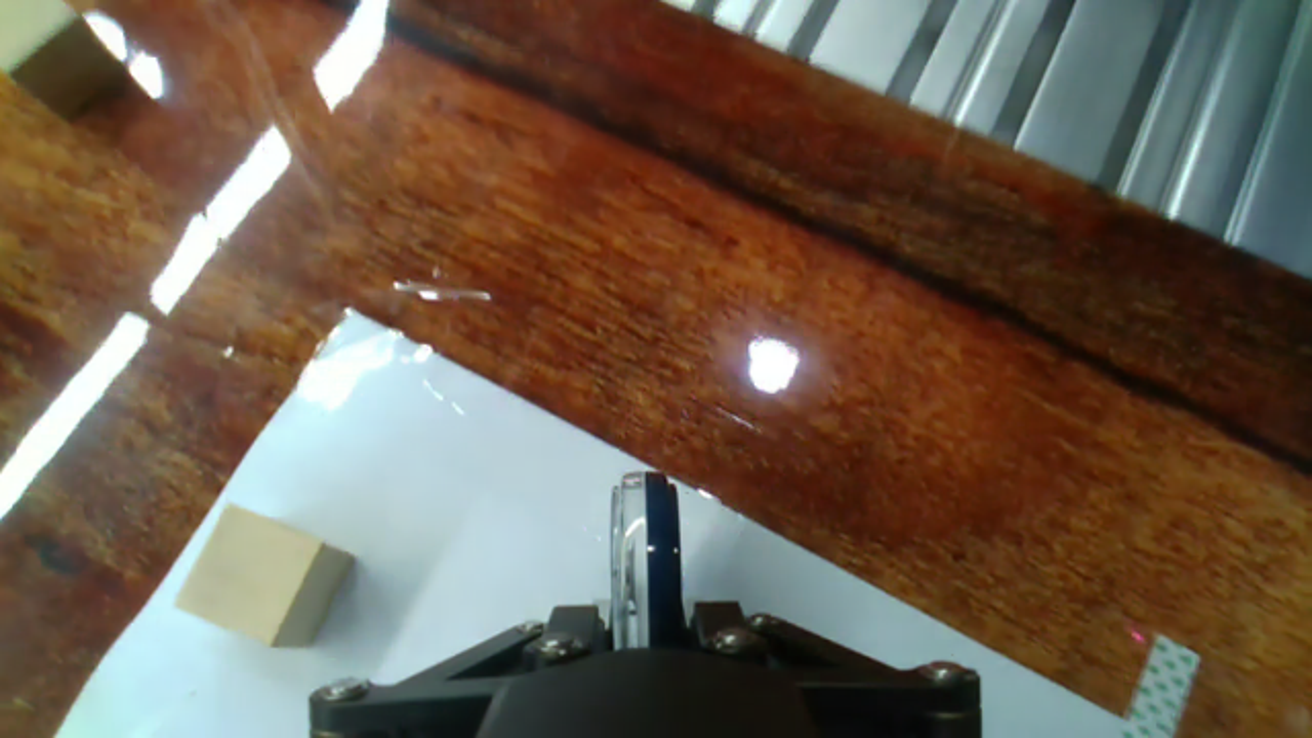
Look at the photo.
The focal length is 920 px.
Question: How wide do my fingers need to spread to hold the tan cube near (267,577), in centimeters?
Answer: Maybe 3.8 centimeters.

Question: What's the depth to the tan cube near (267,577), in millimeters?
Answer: Looks like 251 millimeters.

